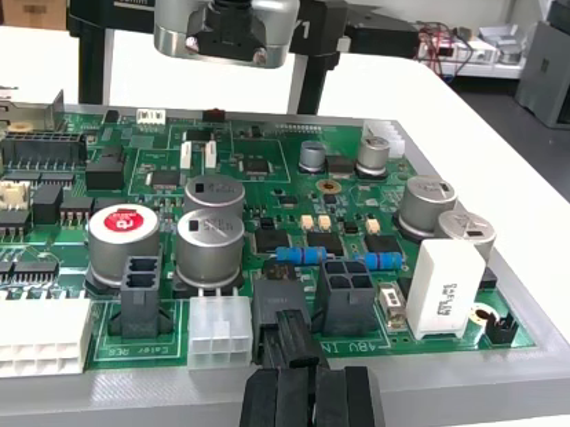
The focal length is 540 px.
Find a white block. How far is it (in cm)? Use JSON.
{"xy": [442, 289], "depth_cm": 13.6}
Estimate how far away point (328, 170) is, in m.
0.22
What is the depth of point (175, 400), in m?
0.12
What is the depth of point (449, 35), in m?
2.90
